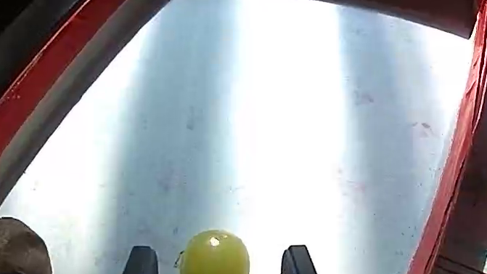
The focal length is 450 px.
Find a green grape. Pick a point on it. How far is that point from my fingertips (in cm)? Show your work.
Where the fingertips would meet: at (220, 271), depth ≈ 12.9 cm
Green grape: at (215, 260), depth ≈ 13.6 cm
Forward = object depth - fingertip depth = 13.6 - 12.9 = 0.7 cm
Right of the fingertips ≈ -0.1 cm
Down from the fingertips ≈ -0.2 cm
Total distance = √(forward² + right² + down²) = √(0.7² + (-0.1)² + (-0.2)²) = 0.7 cm
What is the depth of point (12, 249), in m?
0.148
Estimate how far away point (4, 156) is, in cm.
21.6
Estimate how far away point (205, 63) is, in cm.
22.1
